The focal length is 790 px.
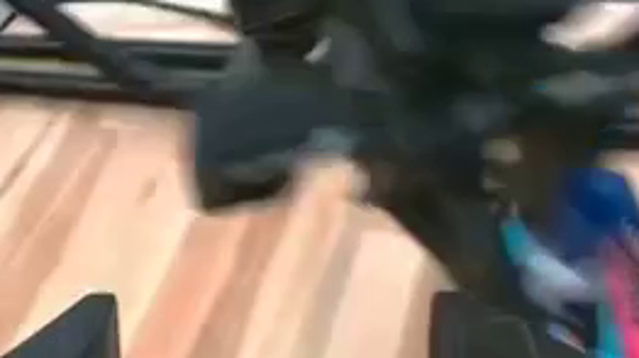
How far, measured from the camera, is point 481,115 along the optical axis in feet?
0.817

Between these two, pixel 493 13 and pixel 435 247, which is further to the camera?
pixel 435 247

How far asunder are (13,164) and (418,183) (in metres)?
0.523

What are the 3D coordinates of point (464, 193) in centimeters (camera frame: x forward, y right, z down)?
(24.6, 4.2, 0.4)

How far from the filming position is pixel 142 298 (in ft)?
1.823

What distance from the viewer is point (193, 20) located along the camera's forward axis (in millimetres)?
782

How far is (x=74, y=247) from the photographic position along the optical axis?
0.596 m

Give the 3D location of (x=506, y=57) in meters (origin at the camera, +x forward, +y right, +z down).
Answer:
(0.244, 0.053, -0.036)

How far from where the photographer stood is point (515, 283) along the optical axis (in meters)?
0.248

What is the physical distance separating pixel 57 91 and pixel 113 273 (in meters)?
0.239

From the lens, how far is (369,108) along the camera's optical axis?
25.3cm

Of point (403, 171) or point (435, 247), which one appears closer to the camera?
point (403, 171)

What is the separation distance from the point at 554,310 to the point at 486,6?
97mm

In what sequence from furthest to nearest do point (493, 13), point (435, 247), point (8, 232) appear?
point (8, 232), point (435, 247), point (493, 13)

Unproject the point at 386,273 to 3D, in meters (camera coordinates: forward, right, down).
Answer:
(0.551, 0.043, 0.065)

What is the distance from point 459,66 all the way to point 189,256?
0.373 metres

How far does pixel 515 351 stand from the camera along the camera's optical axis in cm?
8.9

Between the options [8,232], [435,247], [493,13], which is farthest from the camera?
[8,232]

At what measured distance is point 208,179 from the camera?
0.726 ft

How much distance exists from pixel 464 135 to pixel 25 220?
475 mm

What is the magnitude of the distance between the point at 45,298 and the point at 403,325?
0.259m

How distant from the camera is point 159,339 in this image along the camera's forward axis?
1.737ft
